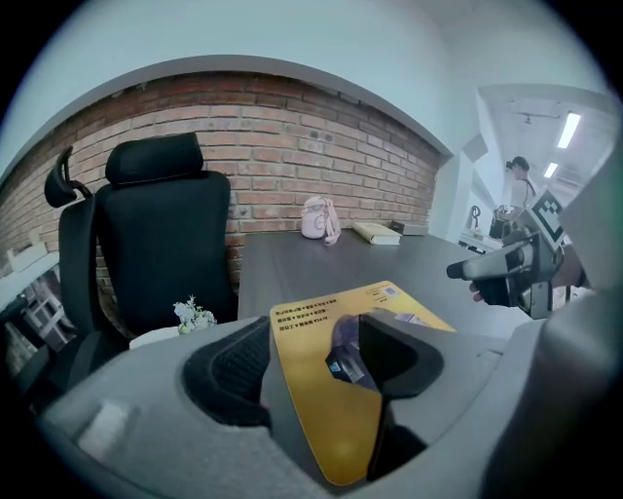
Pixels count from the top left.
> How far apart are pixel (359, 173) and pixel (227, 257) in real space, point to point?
Straight line: 76.4cm.
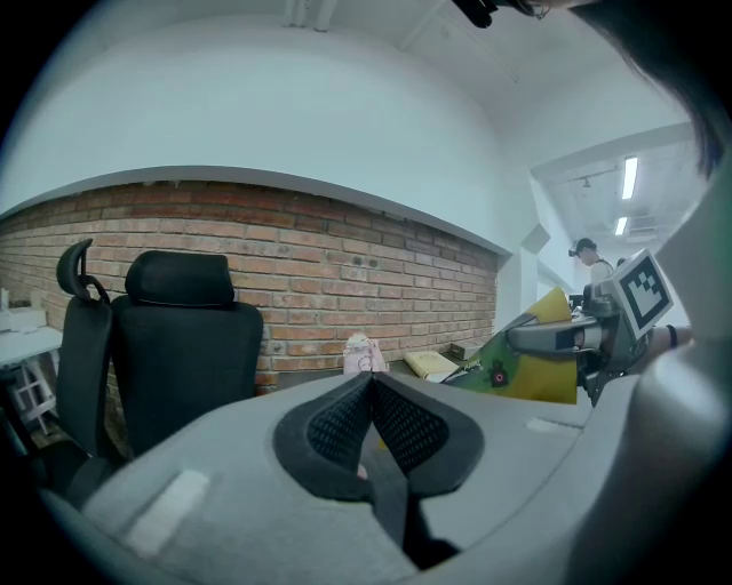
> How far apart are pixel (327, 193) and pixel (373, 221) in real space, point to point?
Straight line: 23.3cm.
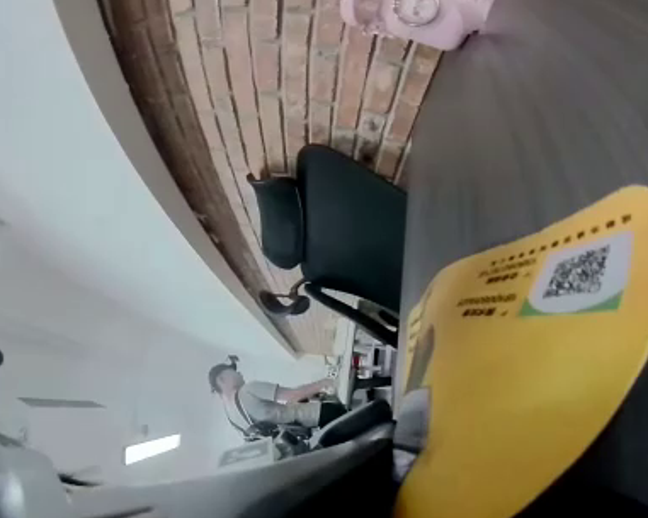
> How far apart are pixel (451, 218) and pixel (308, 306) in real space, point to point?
Straight line: 102.3cm.
